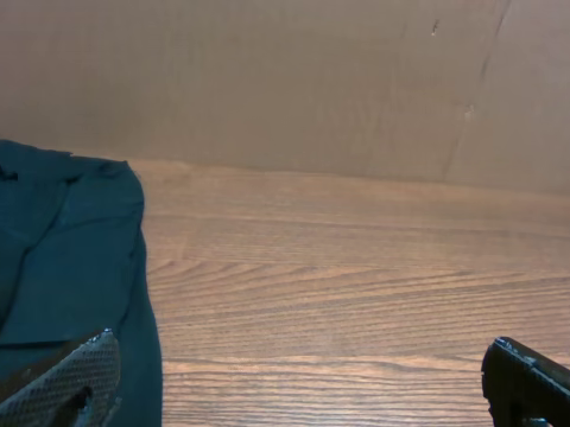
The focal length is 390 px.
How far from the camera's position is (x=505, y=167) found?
66.5 cm

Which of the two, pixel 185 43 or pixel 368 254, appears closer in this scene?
pixel 368 254

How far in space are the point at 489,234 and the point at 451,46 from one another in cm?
27.5

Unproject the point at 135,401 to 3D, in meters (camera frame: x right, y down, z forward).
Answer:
(-0.097, 0.123, 0.254)

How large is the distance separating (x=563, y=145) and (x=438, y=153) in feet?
0.764

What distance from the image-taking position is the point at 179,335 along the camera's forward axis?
1.030 feet

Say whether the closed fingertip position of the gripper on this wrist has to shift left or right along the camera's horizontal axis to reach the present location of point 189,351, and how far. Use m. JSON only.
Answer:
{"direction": "left", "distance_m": 0.077}

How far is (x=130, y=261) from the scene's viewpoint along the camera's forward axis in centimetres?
37.1

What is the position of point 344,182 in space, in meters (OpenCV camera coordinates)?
(0.097, -0.050, 0.615)

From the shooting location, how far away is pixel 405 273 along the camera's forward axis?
0.422 metres

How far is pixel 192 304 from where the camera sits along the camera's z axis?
1.134ft

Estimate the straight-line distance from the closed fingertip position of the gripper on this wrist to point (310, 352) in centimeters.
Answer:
23.2

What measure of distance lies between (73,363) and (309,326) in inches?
10.80

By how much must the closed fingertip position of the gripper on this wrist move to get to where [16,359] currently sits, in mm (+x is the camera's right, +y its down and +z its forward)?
(-181, 63, 167)

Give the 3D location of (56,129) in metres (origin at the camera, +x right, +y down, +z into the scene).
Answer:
(-0.324, -0.119, 0.562)

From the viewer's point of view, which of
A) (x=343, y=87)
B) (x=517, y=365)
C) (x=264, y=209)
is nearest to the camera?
(x=517, y=365)

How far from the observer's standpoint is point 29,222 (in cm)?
38.7

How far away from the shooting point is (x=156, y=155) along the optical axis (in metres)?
0.597

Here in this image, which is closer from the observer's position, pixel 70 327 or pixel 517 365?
pixel 517 365

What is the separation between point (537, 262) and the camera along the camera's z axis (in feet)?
1.551

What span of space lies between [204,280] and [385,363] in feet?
0.593

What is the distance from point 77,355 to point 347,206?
48.1cm

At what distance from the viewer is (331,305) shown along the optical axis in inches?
14.34

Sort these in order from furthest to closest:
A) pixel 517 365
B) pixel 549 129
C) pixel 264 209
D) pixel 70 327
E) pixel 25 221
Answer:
pixel 549 129 > pixel 264 209 > pixel 25 221 > pixel 70 327 > pixel 517 365

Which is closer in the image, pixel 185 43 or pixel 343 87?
pixel 185 43

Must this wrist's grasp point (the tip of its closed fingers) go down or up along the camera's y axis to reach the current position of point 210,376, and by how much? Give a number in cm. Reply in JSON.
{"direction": "down", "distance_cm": 8.5}

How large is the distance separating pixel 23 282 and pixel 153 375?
0.143 m
